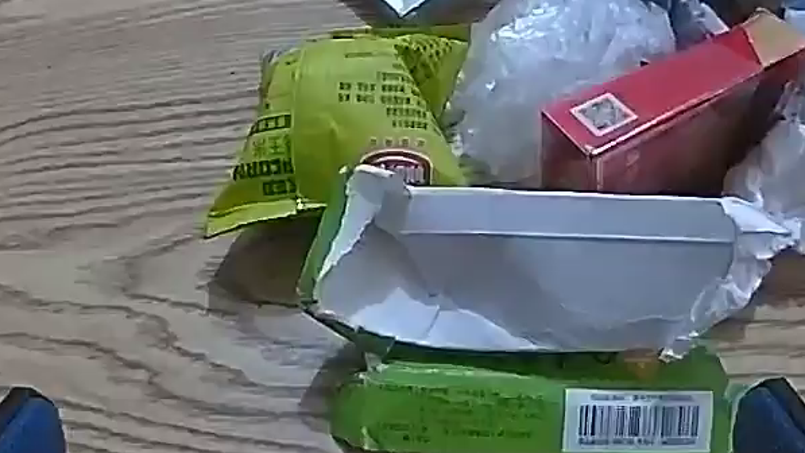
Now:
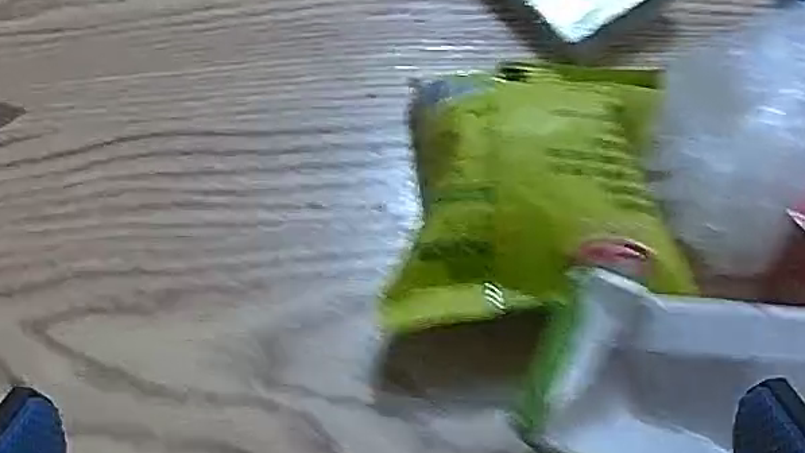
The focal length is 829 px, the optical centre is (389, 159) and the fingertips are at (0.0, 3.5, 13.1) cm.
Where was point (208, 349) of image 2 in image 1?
[85, 271]
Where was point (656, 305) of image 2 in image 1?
[409, 192]
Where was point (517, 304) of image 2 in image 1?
[308, 207]
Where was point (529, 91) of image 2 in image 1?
[339, 43]
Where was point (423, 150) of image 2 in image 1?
[262, 104]
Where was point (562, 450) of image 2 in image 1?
[345, 326]
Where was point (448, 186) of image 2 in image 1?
[261, 119]
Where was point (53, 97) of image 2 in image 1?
out of view
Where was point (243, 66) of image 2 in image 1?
[137, 57]
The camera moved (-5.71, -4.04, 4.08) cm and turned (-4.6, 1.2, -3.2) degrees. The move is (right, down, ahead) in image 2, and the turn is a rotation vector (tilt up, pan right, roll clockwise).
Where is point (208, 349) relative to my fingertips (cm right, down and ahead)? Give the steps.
Match in image 1: (85, 271)
Lens distortion: noticeable, but triangulation still works here
Corrected for the turn = (85, 271) rotated by (4.6, -1.2, 3.2) degrees = (63, 187)
Parallax in y = 187 - 349 = -162 px
Pixels from centre = 187 - 159 = 28 px
Depth = (focal length × move down - pixels from centre × move ahead) / parallax = (829 × (-4.04) - 28 × 4.08) / (-162) = (-3349.16 - 114.24) / (-162) = -3463.4 / (-162) = 21.4 cm
Right of the camera ≈ -4.8 cm
Down from the camera ≈ 5.1 cm
Offset = (right, down, depth) - fingertips = (-4.8, 5.1, 21.4) - (0.0, 3.5, 13.1) = (-4.8, 1.6, 8.3) cm
Would the fingertips close on that exact spot? no
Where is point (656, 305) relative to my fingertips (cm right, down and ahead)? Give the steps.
Match in image 1: (409, 192)
Lens distortion: small
Corrected for the turn = (409, 192) rotated by (4.6, -1.2, 3.2) degrees = (392, 126)
Parallax in x = 392 - 656 = -264 px
Pixels from centre = 392 - 389 = 3 px
Depth = (focal length × move right - pixels from centre × move ahead) / parallax = (829 × (-5.71) - 3 × 4.08) / (-264) = (-4733.59 - 12.24) / (-264) = -4745.83 / (-264) = 18.0 cm
Right of the camera ≈ 6.1 cm
Down from the camera ≈ 3.3 cm
Offset = (right, down, depth) - fingertips = (6.1, 3.3, 18.0) - (0.0, 3.5, 13.1) = (6.1, -0.2, 4.9) cm
Would the fingertips close on that exact spot? no
